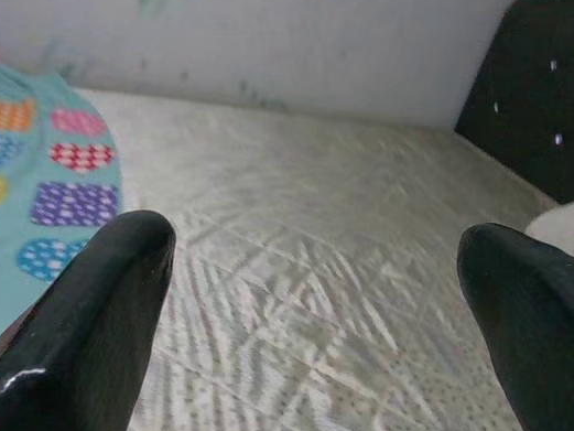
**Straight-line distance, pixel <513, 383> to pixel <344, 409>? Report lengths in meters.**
0.507

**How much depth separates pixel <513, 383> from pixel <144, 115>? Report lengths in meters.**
1.079

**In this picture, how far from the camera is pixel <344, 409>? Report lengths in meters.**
0.544

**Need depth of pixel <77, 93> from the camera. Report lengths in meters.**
1.141

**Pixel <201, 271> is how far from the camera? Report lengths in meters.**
0.699

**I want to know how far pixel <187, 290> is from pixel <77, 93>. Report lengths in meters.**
0.753

